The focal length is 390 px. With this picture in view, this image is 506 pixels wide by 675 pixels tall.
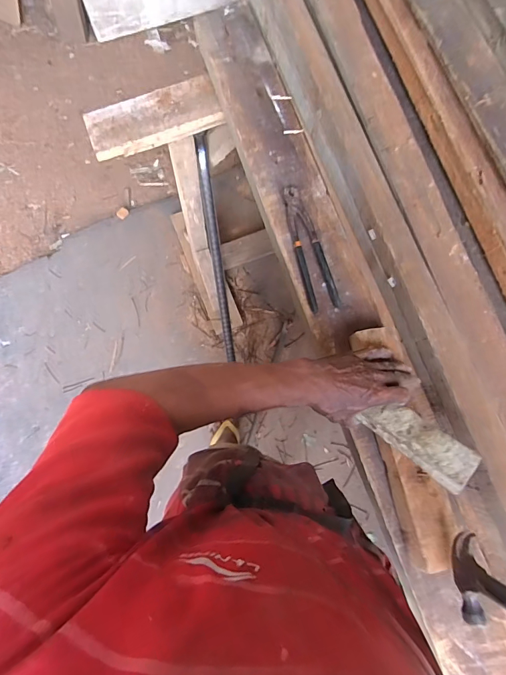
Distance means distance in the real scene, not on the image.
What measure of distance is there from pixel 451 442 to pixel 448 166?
445 mm

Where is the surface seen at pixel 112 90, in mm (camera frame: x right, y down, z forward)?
(-648, -1134, 1792)

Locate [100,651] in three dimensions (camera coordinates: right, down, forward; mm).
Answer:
(-62, 127, 158)

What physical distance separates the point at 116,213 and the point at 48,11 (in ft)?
3.806

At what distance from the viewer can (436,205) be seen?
59.4 centimetres

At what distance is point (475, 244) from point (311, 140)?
1.099ft

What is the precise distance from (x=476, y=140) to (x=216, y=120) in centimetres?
47.3

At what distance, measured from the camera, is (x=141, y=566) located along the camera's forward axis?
0.671ft

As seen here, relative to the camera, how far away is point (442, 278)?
0.583 meters

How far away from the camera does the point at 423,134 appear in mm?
673

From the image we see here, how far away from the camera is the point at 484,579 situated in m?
0.441

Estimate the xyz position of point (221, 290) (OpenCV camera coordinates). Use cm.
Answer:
(-9.0, -13.2, 111.0)

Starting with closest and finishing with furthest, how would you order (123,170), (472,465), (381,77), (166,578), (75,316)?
(166,578)
(472,465)
(381,77)
(75,316)
(123,170)

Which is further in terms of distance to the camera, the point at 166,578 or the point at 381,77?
the point at 381,77

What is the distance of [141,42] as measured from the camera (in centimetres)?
184.3

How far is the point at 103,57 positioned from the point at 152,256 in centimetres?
105.9

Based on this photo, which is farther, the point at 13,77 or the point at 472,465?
the point at 13,77

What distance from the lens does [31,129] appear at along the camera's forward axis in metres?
1.758

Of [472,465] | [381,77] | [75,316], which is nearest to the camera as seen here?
[472,465]

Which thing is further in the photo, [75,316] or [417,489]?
[75,316]

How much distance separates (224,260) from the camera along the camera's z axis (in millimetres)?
1474

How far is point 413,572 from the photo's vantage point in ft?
1.768

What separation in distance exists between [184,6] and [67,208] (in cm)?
111.7
